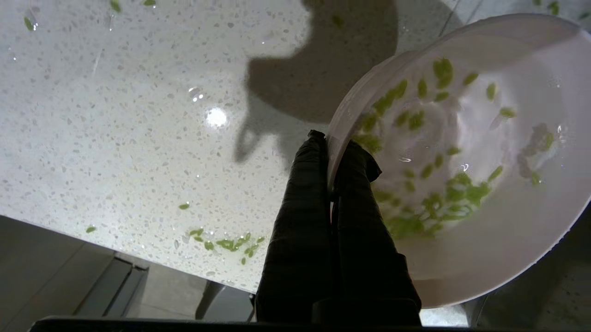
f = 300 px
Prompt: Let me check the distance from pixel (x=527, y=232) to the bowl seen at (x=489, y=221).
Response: 16 mm

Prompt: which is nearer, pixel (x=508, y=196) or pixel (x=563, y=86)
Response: pixel (x=563, y=86)

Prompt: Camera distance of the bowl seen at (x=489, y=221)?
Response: 158 mm

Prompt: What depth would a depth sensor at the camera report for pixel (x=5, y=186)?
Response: 231 mm

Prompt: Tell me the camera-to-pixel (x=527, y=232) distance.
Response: 148 mm

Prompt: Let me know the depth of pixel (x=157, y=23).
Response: 211 mm

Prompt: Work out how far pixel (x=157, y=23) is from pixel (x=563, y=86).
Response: 238 mm

